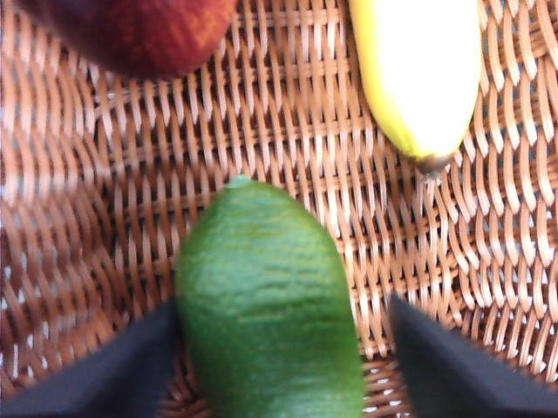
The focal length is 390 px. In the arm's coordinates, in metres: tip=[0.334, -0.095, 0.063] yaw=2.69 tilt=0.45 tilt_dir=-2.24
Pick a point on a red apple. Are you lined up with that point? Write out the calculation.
Red apple: at (142, 38)
Going straight down, the gripper lands at: (288, 304)
Gap right in the picture ~ -0.042 m
Gap up in the picture ~ 0.074 m
Picture right, in the arm's axes = (cos(yaw), sin(yaw)) = (cos(2.69), sin(2.69)) = (-0.900, 0.436)
Picture up, in the arm's axes = (-sin(yaw), cos(yaw)) = (-0.436, -0.900)
Move = gap right * picture right + gap up * picture up = -0.042 * (-0.900, 0.436) + 0.074 * (-0.436, -0.900) = (0.006, -0.085) m
Goal = tip + move = (0.334, -0.095) + (0.006, -0.085) = (0.340, -0.180) m
Length of the move = sqrt(0.006**2 + (-0.085)**2) = 0.085 m
Lined up (within 0.02 m)? 0.085 >= 0.02, so no
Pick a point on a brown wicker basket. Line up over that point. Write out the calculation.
Brown wicker basket: at (115, 161)
Going straight down, the gripper lands at: (288, 304)
Gap right in the picture ~ -0.062 m
Gap up in the picture ~ 0.050 m
Picture right, in the arm's axes = (cos(yaw), sin(yaw)) = (cos(2.69), sin(2.69)) = (-0.900, 0.436)
Picture up, in the arm's axes = (-sin(yaw), cos(yaw)) = (-0.436, -0.900)
Move = gap right * picture right + gap up * picture up = -0.062 * (-0.900, 0.436) + 0.050 * (-0.436, -0.900) = (0.034, -0.072) m
Goal = tip + move = (0.334, -0.095) + (0.034, -0.072) = (0.368, -0.167) m
Length of the move = sqrt(0.034**2 + (-0.072)**2) = 0.080 m
Lined up already (within 0.02 m)? 0.080 >= 0.02, so no
